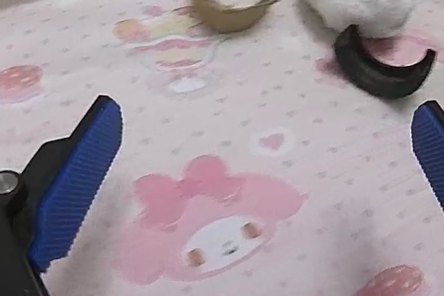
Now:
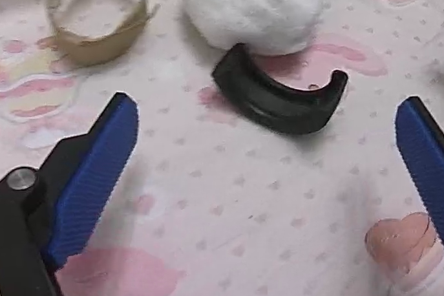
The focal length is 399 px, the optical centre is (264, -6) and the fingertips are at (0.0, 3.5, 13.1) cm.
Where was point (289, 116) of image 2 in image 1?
[387, 84]
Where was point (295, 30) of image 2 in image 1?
[396, 18]
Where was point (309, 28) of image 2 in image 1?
[404, 19]
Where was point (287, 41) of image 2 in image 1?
[389, 27]
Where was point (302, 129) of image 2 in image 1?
[397, 95]
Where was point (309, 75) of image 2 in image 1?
[400, 57]
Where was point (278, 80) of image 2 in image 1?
[377, 58]
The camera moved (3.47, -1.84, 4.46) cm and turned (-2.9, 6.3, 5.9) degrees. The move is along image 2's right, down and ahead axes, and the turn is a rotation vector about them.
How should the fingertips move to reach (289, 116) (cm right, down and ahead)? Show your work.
Same point in image 1: (387, 84)
Lens distortion: small
With the camera's turn undone = (387, 84) rotated by (2.9, -6.3, -5.9) degrees = (347, 50)
Shift in y = 50 - 116 = -66 px
Pixels from centre = 50 - (-6) = 56 px
Depth = (focal length · move down - pixels from centre · move ahead) / shift = (399 · (-1.84) - 56 · 4.46) / (-66) = (-734.16 - 249.76) / (-66) = -983.92 / (-66) = 14.9 cm
Right of the camera ≈ 1.0 cm
Down from the camera ≈ 4.7 cm
Offset = (right, down, depth) - fingertips = (1.0, 4.7, 14.9) - (0.0, 3.5, 13.1) = (1.0, 1.2, 1.8) cm
If I closed now, would that point be between the fingertips? maybe
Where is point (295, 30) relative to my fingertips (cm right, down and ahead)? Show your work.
Same point in image 1: (396, 18)
Lens distortion: too large to triangulate
Estimated depth ≈ 16.3 cm
Right of the camera = (x - centre x) · depth / focal length = (295 - 264) · 16.3 / 399 = 1.3 cm
Down from the camera = (y - centre y) · depth / focal length = (30 - (-6)) · 16.3 / 399 = 1.5 cm
Offset = (right, down, depth) - fingertips = (1.3, 1.5, 16.3) - (0.0, 3.5, 13.1) = (1.3, -2.0, 3.2) cm
If I closed now, would that point be between the fingertips? no
